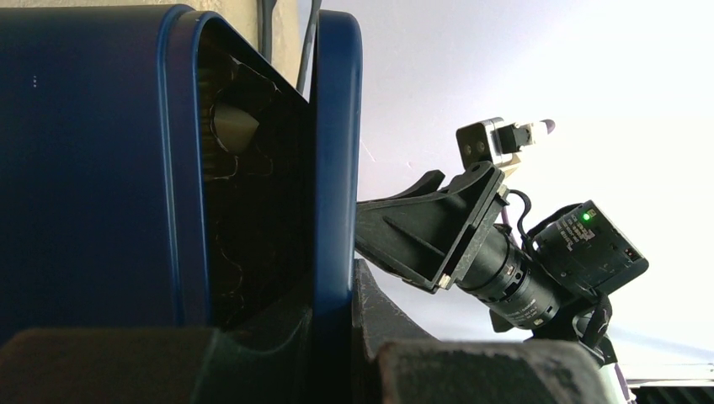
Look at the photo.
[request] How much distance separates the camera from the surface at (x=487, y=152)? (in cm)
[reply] About 30.2cm from the camera.
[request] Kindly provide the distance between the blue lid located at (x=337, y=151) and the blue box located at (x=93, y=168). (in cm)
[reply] Approximately 5.9cm.
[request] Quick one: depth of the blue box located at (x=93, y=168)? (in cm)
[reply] 8.6cm, roughly.
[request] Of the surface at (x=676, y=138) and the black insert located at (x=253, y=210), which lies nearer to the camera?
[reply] That's the black insert located at (x=253, y=210).
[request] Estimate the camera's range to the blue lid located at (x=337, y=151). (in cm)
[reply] Estimated at 8.9cm.
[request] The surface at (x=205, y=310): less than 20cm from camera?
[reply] Yes
